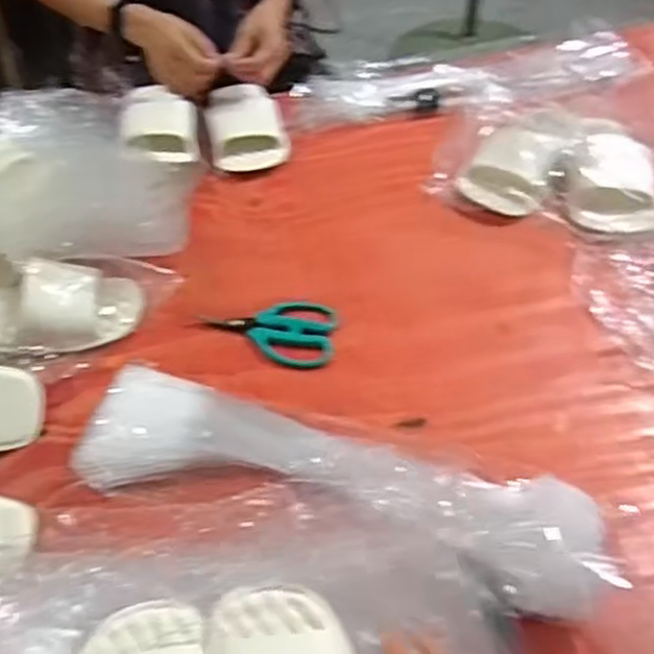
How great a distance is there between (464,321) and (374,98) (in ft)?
1.37

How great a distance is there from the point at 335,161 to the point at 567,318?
1.193 ft

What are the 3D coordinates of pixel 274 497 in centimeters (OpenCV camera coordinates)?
(-4.4, 13.4, 62.5)

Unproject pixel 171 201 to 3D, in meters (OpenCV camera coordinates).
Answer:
(-0.182, -0.146, 0.862)

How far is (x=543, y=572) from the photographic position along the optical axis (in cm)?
57.4

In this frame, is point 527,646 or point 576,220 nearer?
point 527,646

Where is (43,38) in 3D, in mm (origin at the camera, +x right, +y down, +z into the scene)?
(-754, -770, 1888)

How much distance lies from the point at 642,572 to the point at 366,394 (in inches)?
10.03

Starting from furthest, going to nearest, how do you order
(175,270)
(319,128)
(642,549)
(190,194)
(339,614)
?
1. (319,128)
2. (190,194)
3. (175,270)
4. (642,549)
5. (339,614)

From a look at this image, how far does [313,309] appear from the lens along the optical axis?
0.81 meters

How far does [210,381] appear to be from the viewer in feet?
2.41

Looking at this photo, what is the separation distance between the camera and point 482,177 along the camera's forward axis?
36.45 inches

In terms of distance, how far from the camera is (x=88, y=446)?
25.76 inches

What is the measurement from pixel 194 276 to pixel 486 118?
18.39 inches

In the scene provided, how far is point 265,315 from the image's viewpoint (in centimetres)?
79.7

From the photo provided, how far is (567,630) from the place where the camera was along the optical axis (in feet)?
1.94

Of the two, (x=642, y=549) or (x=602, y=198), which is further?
(x=602, y=198)

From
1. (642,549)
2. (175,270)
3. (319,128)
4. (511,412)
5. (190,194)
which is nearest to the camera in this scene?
(642,549)

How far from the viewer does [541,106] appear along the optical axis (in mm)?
1055

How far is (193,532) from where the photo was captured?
612 millimetres

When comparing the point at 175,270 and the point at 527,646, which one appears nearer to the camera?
the point at 527,646

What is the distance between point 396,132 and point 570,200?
245 millimetres

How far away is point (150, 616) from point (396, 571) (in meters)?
0.19
